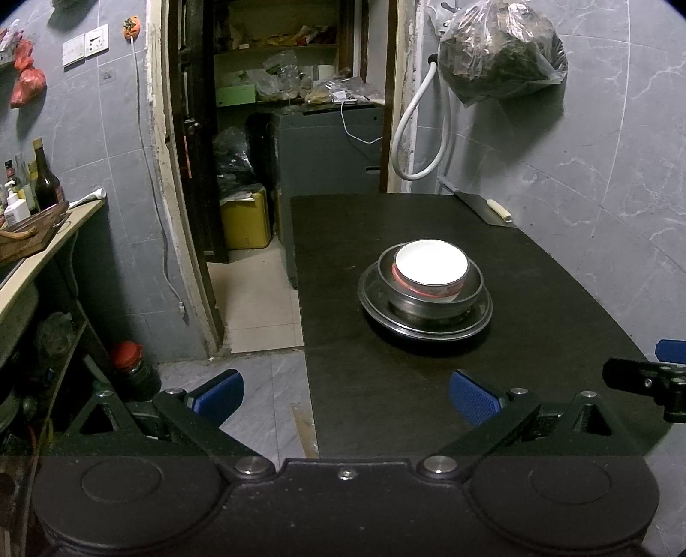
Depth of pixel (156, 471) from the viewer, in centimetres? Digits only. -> 4.8
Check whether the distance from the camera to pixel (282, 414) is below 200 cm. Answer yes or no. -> yes
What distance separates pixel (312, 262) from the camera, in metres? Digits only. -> 0.478
